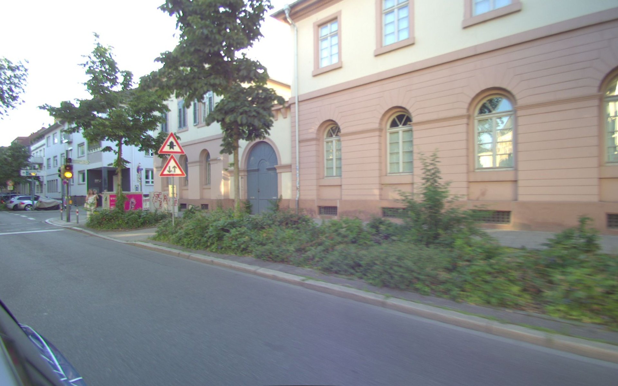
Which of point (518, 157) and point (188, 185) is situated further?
point (188, 185)

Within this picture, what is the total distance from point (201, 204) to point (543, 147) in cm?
1733

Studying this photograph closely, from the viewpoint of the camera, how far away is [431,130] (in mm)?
10775

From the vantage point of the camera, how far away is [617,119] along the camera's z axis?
26.9 feet

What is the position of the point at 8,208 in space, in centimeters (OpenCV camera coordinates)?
(-2885, 159, 3129)

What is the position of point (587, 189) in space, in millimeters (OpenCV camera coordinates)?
(7231, -63, 8188)

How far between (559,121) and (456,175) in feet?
9.48

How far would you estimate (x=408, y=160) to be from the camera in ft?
38.7

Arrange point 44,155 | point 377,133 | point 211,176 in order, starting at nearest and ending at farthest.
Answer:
point 377,133 → point 211,176 → point 44,155

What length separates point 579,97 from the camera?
8.24 metres

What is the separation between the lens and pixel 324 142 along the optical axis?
563 inches

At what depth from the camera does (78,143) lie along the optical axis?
37.6 metres

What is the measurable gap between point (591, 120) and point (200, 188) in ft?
61.3

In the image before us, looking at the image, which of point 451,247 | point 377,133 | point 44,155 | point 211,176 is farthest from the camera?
point 44,155

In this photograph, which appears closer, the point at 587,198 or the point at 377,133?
the point at 587,198

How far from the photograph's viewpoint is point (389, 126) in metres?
12.3

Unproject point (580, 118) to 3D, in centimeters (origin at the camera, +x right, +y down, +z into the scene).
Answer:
(712, -183, 828)

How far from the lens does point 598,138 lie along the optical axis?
26.4ft

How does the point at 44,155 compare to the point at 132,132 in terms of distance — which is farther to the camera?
the point at 44,155

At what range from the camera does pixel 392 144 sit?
12.2m

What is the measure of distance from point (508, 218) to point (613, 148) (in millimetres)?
2933

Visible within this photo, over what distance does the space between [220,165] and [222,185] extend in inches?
46.7

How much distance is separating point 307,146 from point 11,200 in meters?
33.5
